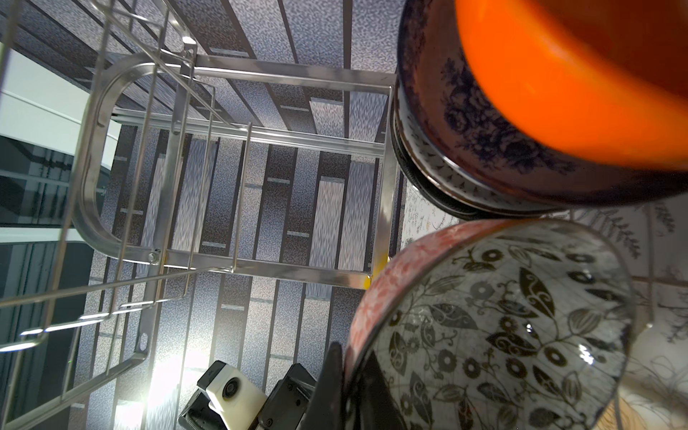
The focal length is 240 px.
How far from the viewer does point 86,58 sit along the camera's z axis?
525 mm

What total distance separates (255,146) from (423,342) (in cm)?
78.5

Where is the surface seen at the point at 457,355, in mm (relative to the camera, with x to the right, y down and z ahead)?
(60, 71, 132)

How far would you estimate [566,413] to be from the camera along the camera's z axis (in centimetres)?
10.5

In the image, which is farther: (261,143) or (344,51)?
(261,143)

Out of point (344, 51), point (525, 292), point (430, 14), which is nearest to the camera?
point (430, 14)

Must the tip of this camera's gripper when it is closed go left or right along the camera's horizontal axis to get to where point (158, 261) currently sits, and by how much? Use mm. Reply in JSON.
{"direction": "left", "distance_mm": 152}

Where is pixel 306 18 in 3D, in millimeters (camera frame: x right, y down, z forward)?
(-60, -271, 351)

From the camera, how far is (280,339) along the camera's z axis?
2.402ft

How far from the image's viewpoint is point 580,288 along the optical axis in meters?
0.104

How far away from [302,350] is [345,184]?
496mm

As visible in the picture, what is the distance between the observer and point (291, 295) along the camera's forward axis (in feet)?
2.436

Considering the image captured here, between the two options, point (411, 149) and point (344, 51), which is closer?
point (411, 149)

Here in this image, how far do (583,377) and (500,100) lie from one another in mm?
119

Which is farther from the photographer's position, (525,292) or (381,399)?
(525,292)

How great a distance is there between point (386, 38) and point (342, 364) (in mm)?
418

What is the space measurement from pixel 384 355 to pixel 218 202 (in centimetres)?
78.4

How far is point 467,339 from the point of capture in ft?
0.436

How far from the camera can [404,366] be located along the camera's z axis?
0.416 feet

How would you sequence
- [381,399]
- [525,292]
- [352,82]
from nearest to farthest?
[381,399]
[525,292]
[352,82]

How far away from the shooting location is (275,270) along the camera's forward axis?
197 millimetres

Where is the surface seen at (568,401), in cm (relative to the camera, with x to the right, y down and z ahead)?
(9.8, 7.6, 10.6)

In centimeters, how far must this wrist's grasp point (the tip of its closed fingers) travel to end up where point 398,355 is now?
4.6

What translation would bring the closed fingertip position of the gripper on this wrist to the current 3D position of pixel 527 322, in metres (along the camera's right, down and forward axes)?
(0.090, -0.001, 0.026)

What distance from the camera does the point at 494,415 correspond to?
0.117 meters

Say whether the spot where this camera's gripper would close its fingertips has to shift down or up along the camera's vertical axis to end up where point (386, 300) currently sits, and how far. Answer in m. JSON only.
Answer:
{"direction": "up", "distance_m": 0.027}

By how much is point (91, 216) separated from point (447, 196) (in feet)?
0.909
